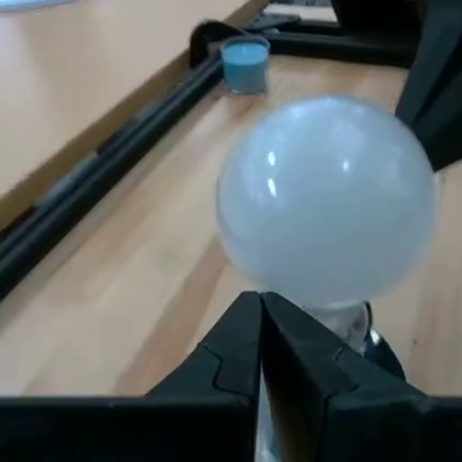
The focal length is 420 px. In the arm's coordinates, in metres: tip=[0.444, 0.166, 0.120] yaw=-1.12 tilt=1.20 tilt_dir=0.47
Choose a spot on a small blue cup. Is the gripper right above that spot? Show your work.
Small blue cup: at (245, 62)
Where the gripper would land: below the picture
Error right in the picture ≈ 0.008 m
Error up in the picture ≈ 0.368 m
Picture right, in the arm's axes = (cos(yaw), sin(yaw)) = (cos(-1.12), sin(-1.12)) = (0.436, -0.900)
Picture up, in the arm's axes = (-sin(yaw), cos(yaw)) = (0.900, 0.436)
Move = error right × picture right + error up × picture up = 0.008 × (0.436, -0.900) + 0.368 × (0.900, 0.436) = (0.335, 0.153) m
New position = tip + move = (0.444, 0.166) + (0.335, 0.153) = (0.779, 0.319) m
Distance to move = √(0.335² + 0.153²) = 0.368 m
Lined up (within 0.02 m)? 0.368 ≥ 0.02, so no
